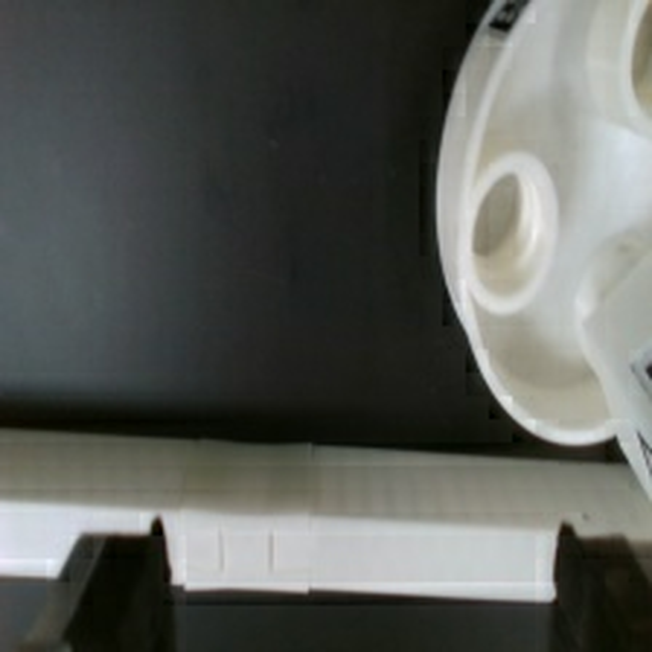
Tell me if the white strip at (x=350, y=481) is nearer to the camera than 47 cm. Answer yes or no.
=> yes
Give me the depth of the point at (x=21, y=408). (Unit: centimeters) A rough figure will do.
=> 20 cm
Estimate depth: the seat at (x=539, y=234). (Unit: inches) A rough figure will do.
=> 6 in
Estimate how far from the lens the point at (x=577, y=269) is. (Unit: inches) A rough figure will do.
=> 7 in
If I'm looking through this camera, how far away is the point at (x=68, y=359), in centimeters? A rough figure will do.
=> 20 cm
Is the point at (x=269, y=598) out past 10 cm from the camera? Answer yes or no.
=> yes
